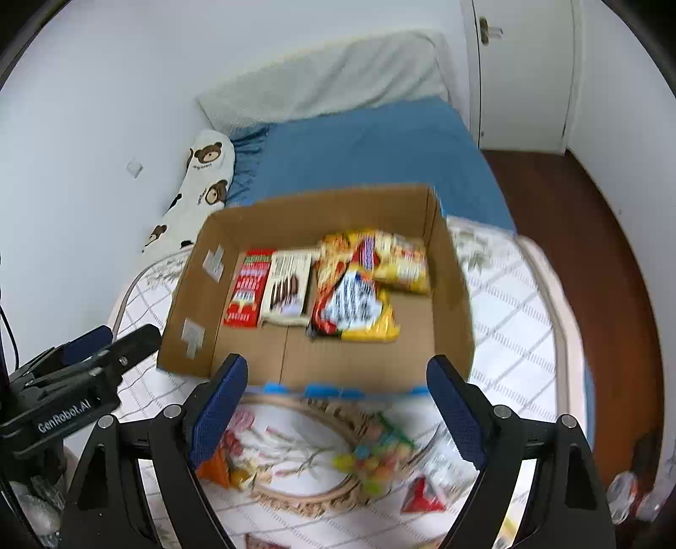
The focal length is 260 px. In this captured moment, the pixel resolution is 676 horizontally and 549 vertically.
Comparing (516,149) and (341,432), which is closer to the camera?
(341,432)

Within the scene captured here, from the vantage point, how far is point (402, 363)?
0.28 metres

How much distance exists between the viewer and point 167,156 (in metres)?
1.02

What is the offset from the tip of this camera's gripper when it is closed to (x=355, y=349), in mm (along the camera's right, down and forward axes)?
(24, 39, 173)

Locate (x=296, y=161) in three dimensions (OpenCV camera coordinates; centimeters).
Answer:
(-16.6, -54.2, 104.5)

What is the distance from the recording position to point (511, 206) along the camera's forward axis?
1.13 m

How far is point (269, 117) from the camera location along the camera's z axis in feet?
4.11

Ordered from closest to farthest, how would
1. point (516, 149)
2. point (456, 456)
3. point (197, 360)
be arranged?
point (456, 456)
point (197, 360)
point (516, 149)

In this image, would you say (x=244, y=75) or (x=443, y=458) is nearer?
(x=443, y=458)

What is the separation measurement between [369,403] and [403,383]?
4.5 centimetres

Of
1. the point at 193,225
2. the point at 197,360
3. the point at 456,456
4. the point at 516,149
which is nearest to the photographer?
the point at 456,456

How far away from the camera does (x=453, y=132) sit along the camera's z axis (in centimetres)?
88.5

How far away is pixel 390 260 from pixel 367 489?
0.28 m

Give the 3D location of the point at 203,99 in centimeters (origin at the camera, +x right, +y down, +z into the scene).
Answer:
(-78.5, -111.5, 112.4)

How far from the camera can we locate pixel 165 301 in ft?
1.27

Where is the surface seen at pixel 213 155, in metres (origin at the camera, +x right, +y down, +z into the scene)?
(-0.614, -0.659, 1.105)

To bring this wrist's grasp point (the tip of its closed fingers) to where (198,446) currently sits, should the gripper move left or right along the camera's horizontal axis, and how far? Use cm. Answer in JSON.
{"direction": "left", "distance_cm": 4.3}

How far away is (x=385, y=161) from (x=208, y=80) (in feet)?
3.83

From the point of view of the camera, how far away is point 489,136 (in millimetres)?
1273

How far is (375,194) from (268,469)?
1.230 feet

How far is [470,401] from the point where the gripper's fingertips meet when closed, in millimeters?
71

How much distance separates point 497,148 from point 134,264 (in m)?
2.17

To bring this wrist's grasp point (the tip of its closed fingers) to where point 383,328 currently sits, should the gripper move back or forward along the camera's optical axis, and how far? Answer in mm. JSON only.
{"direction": "forward", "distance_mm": 161}

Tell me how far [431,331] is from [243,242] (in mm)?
302

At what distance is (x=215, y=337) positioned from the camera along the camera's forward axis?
34.1 centimetres

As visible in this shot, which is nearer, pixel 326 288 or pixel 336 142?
pixel 326 288

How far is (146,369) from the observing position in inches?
13.55
